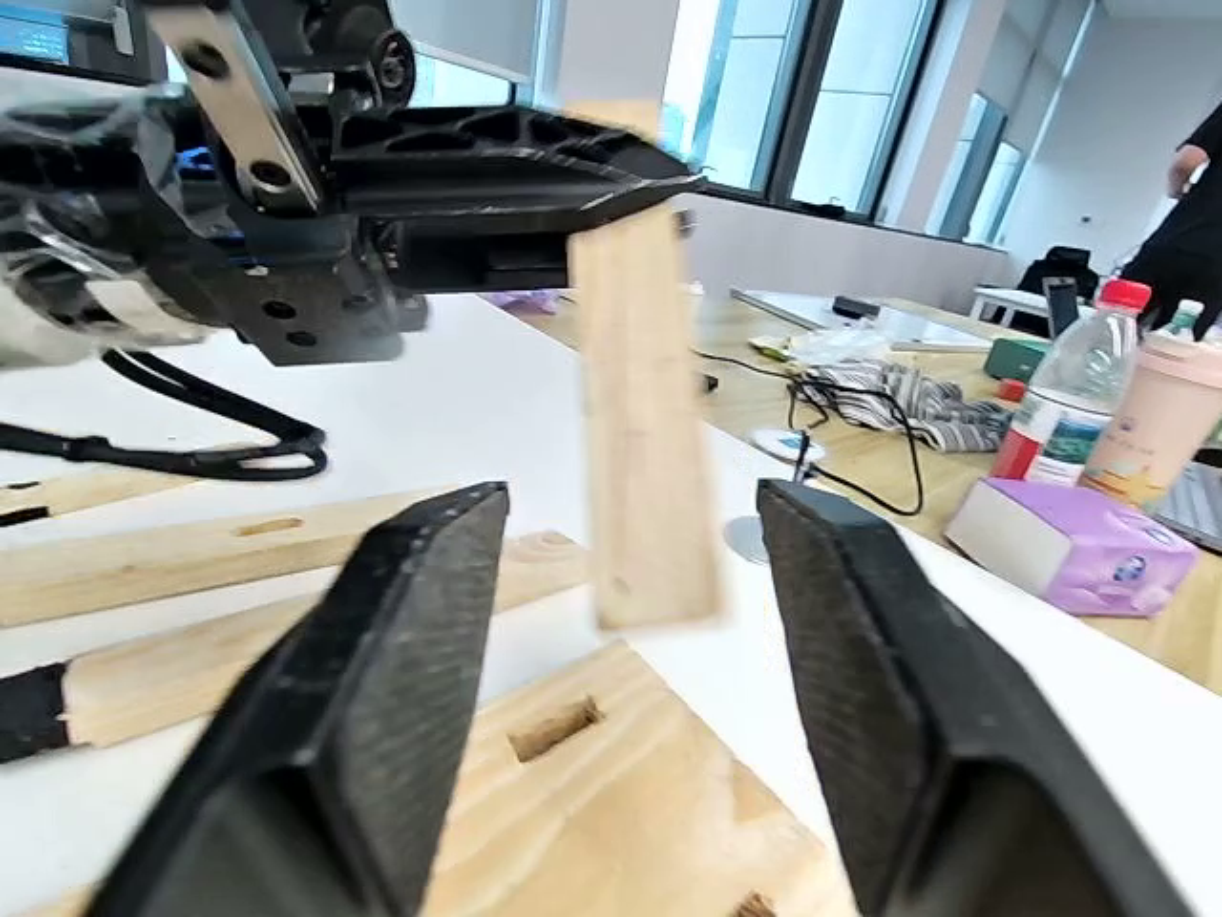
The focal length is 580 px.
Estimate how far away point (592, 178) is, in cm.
12.9
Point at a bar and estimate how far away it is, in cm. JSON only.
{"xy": [640, 440], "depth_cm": 12.8}
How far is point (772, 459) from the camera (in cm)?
56.3
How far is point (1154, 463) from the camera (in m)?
0.54
